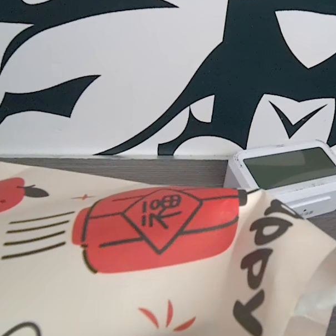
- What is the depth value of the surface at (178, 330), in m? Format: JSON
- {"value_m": 0.117}
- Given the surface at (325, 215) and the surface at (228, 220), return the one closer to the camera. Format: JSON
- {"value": "surface at (228, 220)"}
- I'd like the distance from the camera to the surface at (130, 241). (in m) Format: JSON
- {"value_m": 0.143}
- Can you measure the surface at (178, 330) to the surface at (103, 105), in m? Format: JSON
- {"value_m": 0.373}
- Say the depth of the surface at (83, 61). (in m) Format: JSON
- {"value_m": 0.433}
